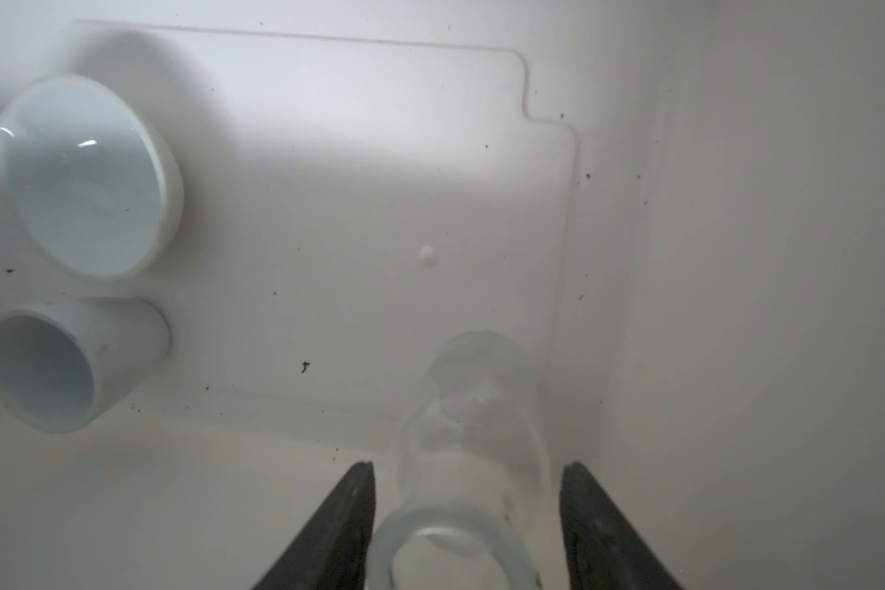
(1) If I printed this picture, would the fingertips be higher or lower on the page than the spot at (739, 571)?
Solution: higher
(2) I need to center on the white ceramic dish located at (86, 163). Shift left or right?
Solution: left
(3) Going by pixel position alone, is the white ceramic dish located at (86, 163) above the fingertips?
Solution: yes
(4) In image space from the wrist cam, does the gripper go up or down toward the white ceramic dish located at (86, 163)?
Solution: up
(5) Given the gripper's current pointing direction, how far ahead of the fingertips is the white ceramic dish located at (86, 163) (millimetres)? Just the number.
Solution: 75
